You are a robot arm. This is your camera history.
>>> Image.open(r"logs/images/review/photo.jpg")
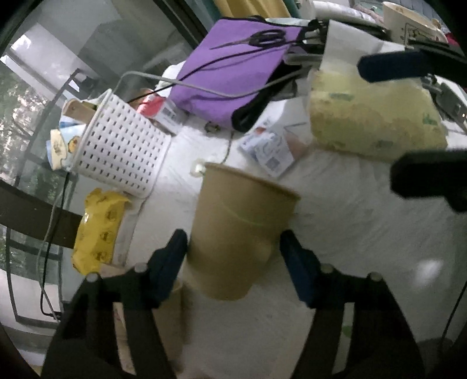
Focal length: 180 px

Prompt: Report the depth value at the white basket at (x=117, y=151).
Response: Approximately 16.5 centimetres

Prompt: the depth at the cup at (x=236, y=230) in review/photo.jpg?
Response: Approximately 9.0 centimetres

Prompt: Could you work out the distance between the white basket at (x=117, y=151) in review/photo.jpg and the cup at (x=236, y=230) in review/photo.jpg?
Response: Approximately 16.1 centimetres

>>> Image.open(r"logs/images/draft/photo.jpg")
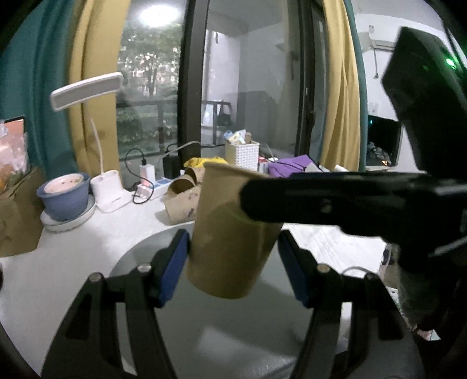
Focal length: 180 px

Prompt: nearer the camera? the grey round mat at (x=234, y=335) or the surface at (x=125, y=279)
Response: The surface at (x=125, y=279)

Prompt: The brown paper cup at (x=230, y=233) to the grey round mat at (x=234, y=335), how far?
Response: Approximately 15.3 centimetres

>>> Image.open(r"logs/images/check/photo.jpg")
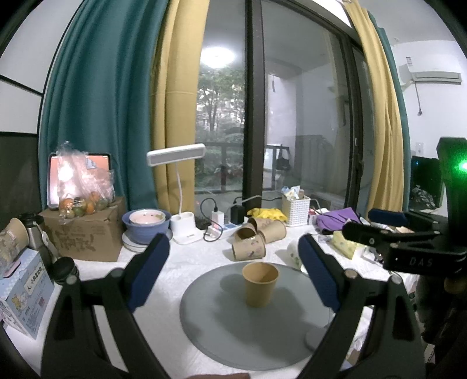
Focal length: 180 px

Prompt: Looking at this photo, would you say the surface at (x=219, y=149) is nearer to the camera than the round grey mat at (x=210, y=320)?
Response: No

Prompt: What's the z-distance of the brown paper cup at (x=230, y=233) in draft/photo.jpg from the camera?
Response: Approximately 9.2 centimetres

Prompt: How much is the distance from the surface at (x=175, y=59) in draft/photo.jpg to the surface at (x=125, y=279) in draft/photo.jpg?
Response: Approximately 72.3 centimetres

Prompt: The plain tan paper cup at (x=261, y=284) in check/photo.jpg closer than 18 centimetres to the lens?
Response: No

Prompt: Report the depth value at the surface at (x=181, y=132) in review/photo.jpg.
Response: Approximately 22.8 centimetres

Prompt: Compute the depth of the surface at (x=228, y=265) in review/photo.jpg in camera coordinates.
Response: Approximately 9.2 centimetres

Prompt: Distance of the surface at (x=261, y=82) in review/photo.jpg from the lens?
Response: Approximately 16.8 centimetres

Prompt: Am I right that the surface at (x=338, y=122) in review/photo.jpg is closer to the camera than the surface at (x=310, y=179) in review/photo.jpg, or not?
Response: Yes

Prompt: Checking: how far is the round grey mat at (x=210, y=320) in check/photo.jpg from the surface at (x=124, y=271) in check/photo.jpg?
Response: Approximately 27.5 centimetres

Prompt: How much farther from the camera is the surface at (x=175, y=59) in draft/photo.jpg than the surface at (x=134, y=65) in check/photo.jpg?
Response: 10.1 centimetres

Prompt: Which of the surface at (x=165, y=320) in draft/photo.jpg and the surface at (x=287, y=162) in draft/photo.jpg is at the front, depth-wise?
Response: The surface at (x=165, y=320) in draft/photo.jpg

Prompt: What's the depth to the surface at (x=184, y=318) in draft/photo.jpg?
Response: Approximately 16.6 centimetres

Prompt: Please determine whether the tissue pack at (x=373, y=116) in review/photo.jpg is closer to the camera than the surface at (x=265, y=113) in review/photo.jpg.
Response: Yes

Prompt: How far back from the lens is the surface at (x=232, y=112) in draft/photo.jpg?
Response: Approximately 77.3 centimetres

